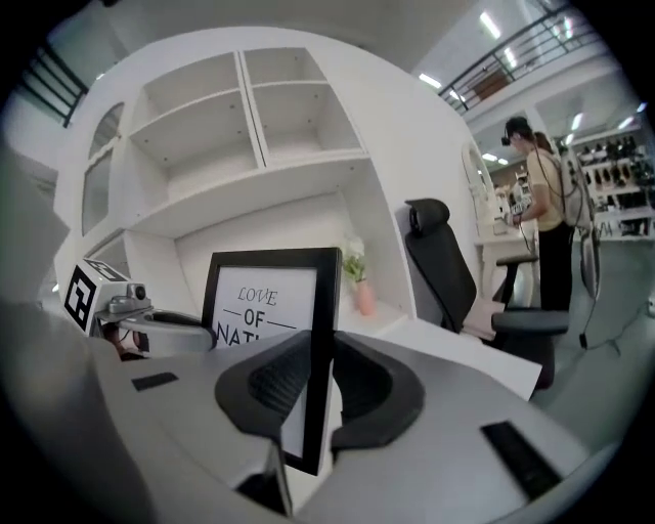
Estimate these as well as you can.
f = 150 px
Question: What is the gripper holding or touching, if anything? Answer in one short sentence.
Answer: The gripper has a black picture frame between its fingers.

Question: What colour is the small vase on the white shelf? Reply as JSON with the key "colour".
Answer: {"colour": "pink"}

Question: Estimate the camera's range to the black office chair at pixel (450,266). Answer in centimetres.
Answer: 64.5 cm

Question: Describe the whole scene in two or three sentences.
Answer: A gripper reaches toward a framed sign in front of white shelving that is mostly empty. To the right there is an office chair, and a person wearing headgear and a backpack stands near a white table. Behind them are shelves full of items, and a railing runs along an upper level.

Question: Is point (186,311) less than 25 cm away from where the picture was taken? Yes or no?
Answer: no

